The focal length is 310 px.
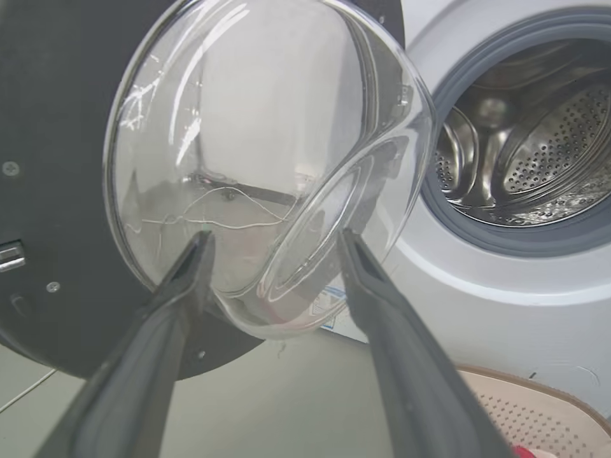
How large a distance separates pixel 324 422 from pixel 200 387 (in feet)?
0.811

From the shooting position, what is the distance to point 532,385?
0.520 meters

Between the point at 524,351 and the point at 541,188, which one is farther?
the point at 541,188

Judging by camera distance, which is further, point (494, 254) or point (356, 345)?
point (356, 345)

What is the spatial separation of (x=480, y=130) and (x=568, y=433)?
638mm

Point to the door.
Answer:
(4, 127)

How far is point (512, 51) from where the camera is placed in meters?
0.405

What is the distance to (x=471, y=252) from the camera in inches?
21.61

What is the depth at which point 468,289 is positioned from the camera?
1.863 feet

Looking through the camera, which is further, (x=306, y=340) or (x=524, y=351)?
(x=306, y=340)

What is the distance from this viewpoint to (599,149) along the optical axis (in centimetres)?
70.2

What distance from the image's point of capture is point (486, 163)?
2.729ft

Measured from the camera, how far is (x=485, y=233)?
0.532 m

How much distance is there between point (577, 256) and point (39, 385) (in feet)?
3.196

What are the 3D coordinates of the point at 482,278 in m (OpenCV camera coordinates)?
(0.303, 0.086, 0.563)

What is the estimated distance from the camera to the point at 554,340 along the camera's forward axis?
56.0 centimetres

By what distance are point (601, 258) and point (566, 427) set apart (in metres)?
0.272

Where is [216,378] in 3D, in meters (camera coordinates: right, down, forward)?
(-0.181, 0.304, 0.628)
